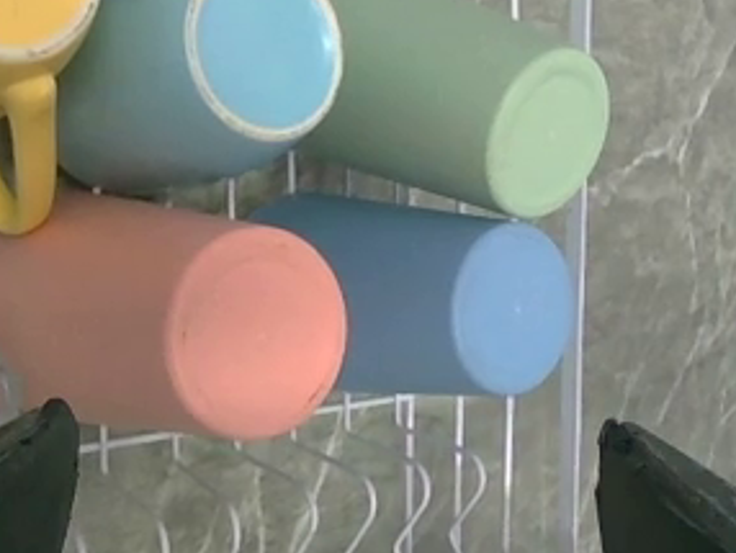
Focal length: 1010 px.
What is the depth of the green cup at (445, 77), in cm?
35.1
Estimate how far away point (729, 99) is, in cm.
71.8
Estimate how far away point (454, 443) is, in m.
0.558
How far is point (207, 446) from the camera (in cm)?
45.1
